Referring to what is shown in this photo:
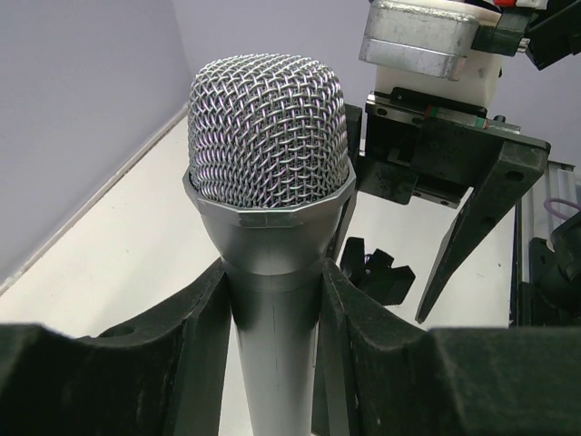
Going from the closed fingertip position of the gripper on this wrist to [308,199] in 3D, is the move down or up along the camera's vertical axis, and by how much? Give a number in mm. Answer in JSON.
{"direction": "up", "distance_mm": 25}

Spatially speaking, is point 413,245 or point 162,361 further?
point 413,245

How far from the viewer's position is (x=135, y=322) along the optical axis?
0.083 metres

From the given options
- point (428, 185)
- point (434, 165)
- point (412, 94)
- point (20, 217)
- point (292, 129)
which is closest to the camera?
point (292, 129)

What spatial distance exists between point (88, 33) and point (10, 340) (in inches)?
27.38

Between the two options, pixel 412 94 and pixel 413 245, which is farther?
pixel 413 245

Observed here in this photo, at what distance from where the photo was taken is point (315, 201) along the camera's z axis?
94 millimetres

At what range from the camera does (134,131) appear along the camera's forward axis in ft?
2.389

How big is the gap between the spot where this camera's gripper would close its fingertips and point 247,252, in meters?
0.048

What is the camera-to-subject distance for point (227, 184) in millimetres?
92

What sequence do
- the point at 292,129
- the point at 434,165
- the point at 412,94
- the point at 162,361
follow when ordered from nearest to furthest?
the point at 162,361 < the point at 292,129 < the point at 412,94 < the point at 434,165

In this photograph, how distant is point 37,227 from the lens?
0.583 meters

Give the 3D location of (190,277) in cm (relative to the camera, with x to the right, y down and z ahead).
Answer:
(-15.8, 8.5, 54.5)

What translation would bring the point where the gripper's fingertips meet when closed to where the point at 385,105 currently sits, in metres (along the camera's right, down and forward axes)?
(0.057, -0.083, 0.047)

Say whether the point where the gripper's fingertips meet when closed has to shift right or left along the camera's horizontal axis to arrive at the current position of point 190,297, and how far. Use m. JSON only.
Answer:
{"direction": "left", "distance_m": 0.023}

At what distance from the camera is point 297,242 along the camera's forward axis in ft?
0.333

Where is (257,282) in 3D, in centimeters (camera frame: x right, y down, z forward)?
(-1.1, 1.9, 11.3)

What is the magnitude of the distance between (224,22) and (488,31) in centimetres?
70.7

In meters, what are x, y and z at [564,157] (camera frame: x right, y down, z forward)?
(0.517, -0.123, 0.669)

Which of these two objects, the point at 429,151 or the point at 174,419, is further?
the point at 429,151

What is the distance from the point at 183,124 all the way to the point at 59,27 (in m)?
0.299

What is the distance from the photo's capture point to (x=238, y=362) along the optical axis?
464 millimetres

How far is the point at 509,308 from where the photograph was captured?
0.503 meters

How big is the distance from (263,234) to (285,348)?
2.08 inches

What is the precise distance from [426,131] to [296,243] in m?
0.126

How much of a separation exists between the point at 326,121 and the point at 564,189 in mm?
734

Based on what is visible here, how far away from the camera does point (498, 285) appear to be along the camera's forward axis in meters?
0.526
